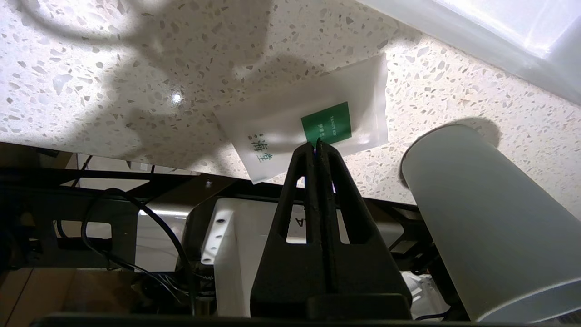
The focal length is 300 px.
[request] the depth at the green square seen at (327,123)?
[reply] ~17.5 cm
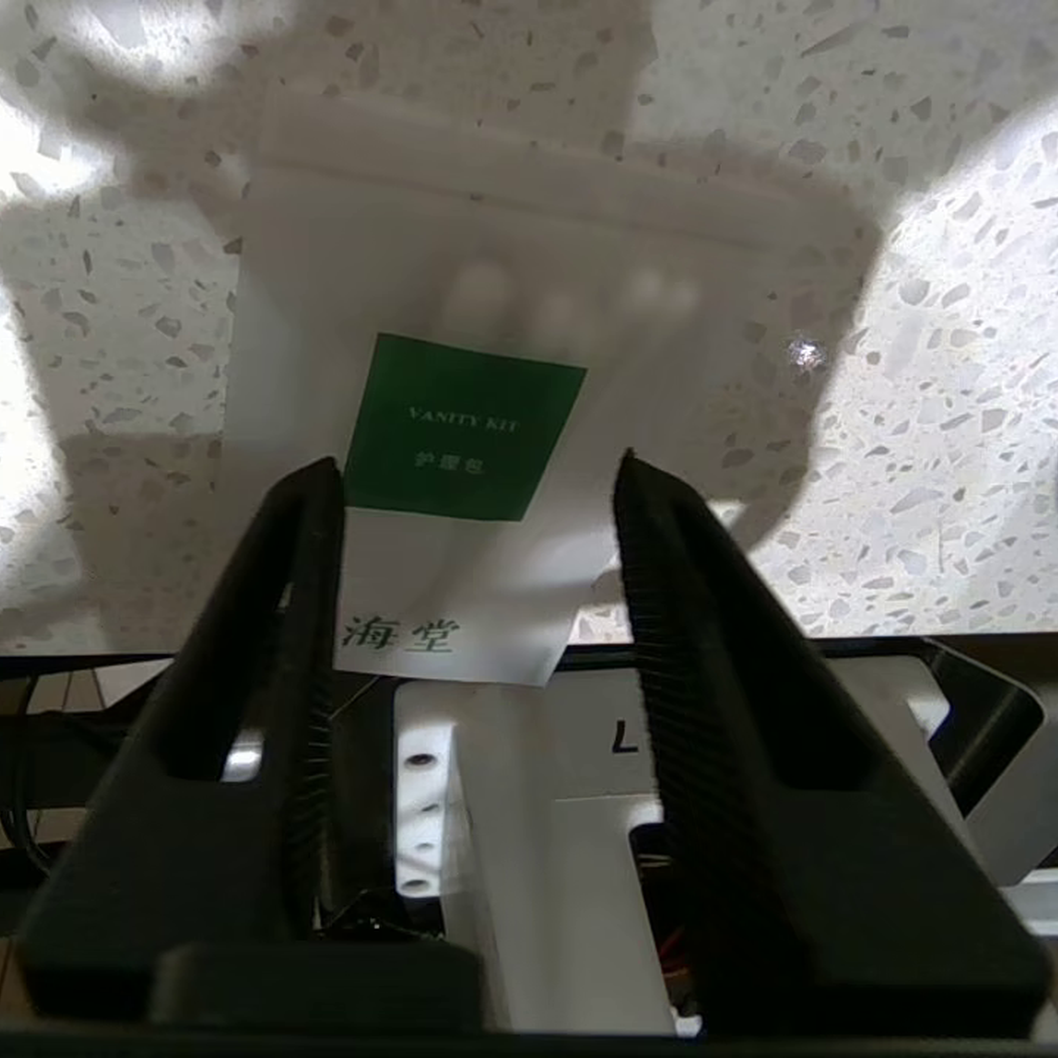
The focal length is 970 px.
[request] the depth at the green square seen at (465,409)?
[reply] ~14.2 cm
